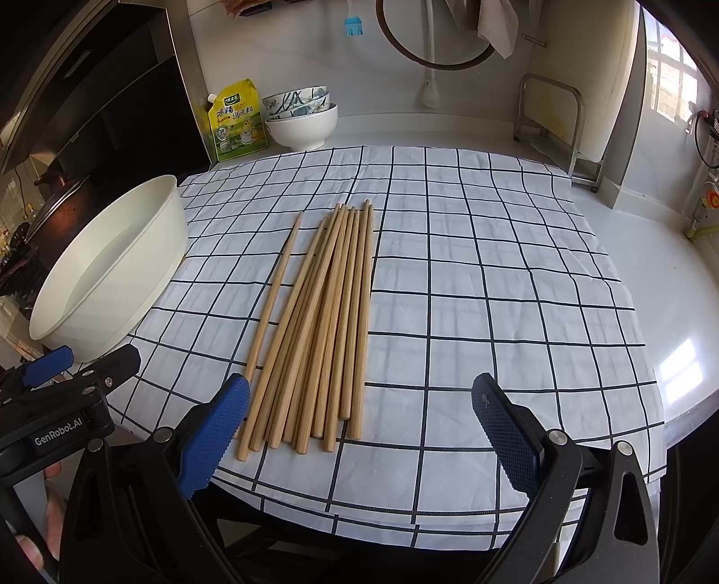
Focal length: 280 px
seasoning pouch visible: 1
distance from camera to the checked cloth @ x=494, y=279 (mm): 214
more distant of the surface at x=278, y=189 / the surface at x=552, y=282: surface at x=278, y=189
